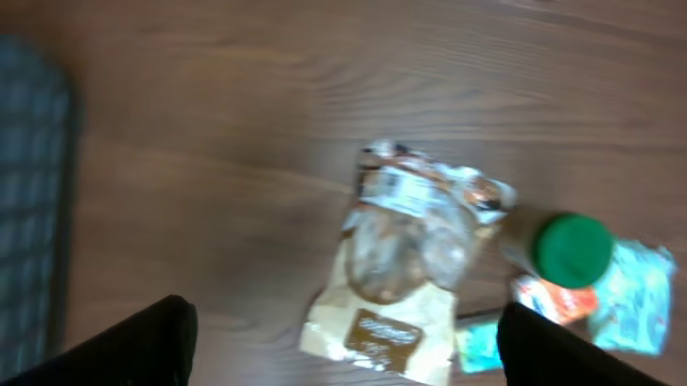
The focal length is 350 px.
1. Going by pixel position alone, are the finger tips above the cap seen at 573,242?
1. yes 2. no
2. no
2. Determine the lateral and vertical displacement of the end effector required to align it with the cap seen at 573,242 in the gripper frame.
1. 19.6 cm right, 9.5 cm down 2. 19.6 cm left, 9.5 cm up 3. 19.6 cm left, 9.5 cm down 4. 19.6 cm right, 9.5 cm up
1. 19.6 cm right, 9.5 cm down
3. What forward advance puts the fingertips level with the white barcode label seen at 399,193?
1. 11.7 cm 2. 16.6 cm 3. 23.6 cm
3. 23.6 cm
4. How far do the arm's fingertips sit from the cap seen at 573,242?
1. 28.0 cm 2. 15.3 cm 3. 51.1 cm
1. 28.0 cm
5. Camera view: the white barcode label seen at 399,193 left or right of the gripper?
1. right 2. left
1. right
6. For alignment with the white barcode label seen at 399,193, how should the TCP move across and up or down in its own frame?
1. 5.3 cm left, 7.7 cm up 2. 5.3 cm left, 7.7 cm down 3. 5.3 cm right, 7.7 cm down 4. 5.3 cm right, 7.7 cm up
3. 5.3 cm right, 7.7 cm down
